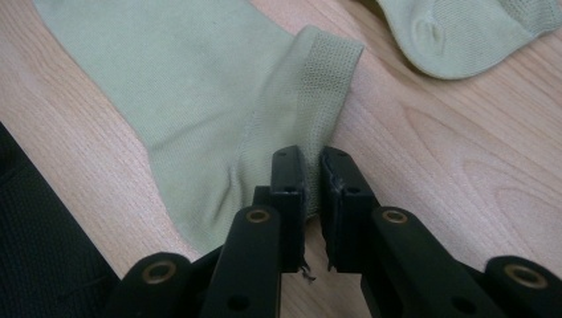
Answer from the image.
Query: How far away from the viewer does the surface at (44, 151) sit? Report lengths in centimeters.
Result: ~12.0 cm
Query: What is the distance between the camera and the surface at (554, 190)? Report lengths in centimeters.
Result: ~11.0 cm
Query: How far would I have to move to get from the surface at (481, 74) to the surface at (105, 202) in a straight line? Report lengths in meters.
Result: ~0.164 m
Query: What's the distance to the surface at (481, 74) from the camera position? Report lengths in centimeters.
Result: ~12.1 cm
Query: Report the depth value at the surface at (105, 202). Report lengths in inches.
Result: ~4.5 in
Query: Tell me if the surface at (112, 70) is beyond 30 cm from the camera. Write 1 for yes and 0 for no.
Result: 0
